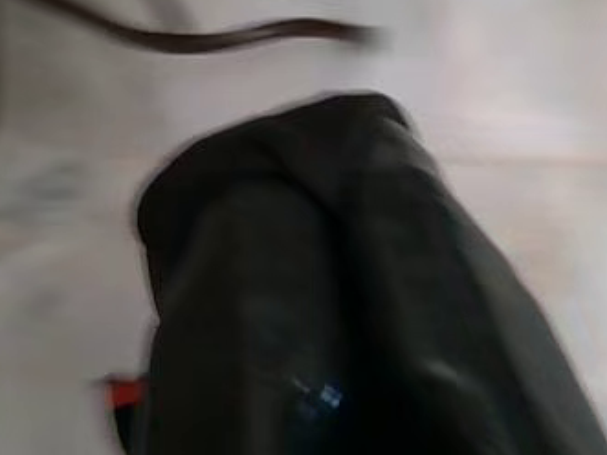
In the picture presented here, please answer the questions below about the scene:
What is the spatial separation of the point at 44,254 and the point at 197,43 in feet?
0.987

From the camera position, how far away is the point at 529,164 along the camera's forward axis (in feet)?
2.673

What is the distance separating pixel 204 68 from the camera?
34.84 inches

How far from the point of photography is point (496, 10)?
34.43 inches

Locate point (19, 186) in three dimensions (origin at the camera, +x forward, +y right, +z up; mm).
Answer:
(855, -342, 50)

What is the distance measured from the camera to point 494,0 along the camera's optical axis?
0.880 m

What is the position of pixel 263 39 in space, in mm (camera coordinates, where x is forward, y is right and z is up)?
(772, -44, 199)

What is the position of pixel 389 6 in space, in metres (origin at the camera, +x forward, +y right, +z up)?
(0.891, 0.102, 0.267)

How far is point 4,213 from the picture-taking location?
842mm

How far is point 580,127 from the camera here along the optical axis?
2.709 feet

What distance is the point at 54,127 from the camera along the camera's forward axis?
88.2 centimetres

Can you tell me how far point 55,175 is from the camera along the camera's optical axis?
854 millimetres

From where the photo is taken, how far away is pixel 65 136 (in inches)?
34.39
